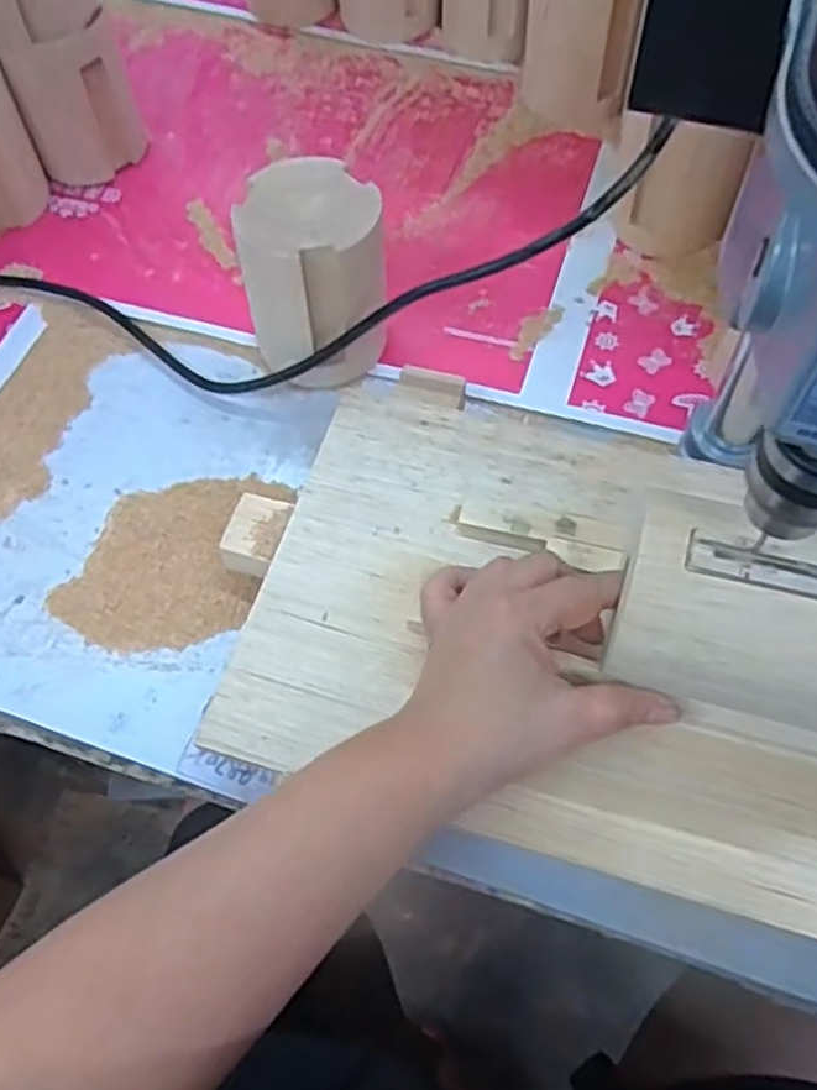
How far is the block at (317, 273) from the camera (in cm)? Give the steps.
Endpoints: (304, 156), (315, 388)
Physical size ≈ 13.3 cm
Size in the image = √((315 - 304)² + (388 - 156)²) = 232 px
Focal length ≈ 860 px
Distance from the camera = focal length × physical size / size in the image = 860 × 13.3 / 232 = 49.3 cm
